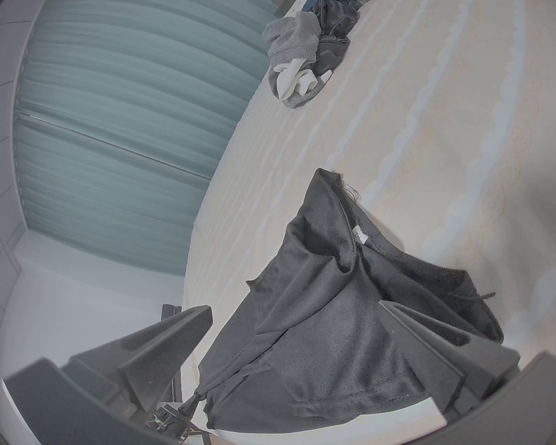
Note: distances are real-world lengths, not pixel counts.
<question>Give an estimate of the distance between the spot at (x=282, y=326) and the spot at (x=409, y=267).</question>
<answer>5.6 inches</answer>
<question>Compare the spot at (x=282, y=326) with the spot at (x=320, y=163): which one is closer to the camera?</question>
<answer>the spot at (x=282, y=326)</answer>
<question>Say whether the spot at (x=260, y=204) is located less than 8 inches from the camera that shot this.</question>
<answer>no</answer>
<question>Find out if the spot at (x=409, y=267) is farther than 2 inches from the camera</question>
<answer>yes</answer>
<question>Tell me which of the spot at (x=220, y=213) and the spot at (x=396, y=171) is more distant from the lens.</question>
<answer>the spot at (x=220, y=213)</answer>
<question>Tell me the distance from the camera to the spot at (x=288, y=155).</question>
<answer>12.7 inches</answer>
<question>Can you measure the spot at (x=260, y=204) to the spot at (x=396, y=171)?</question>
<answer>10.6 inches</answer>
